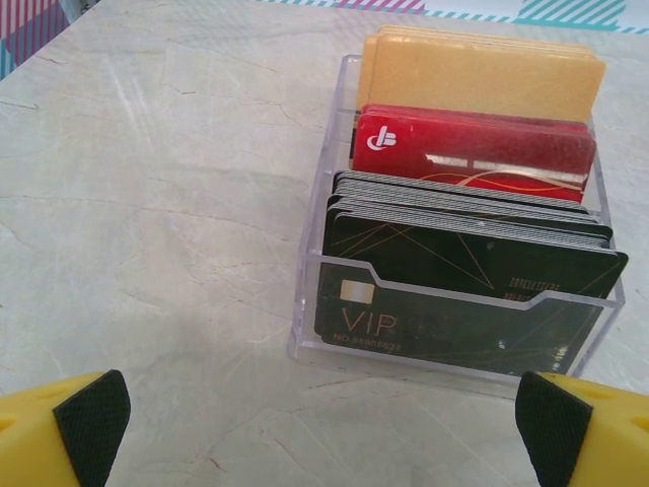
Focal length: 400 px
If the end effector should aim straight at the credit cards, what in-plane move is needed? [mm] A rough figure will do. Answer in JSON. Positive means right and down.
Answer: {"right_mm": 56, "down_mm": -39}
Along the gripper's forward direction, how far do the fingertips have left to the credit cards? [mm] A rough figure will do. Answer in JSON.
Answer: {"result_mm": 78}
